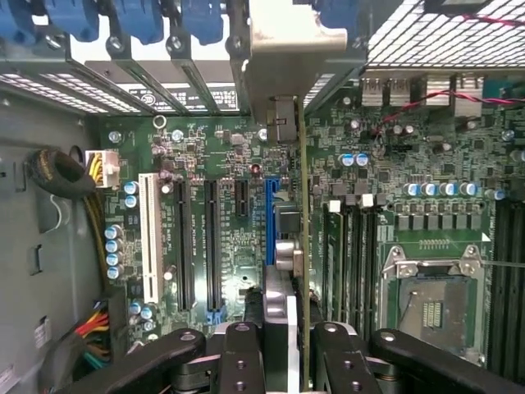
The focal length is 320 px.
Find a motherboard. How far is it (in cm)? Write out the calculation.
Pixel: (404, 197)
Opposite edges: (105, 203), (494, 227)
Size in the image = sqrt((494 - 105)^2 + (227 - 203)^2) = 390 px
Actual size: about 27.4 cm
Distance from the camera = focal length * actual size / size in the image = 320 * 27.4 / 390 = 22.5 cm
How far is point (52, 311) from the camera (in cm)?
17.6
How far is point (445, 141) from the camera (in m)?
0.222
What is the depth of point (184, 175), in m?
0.220
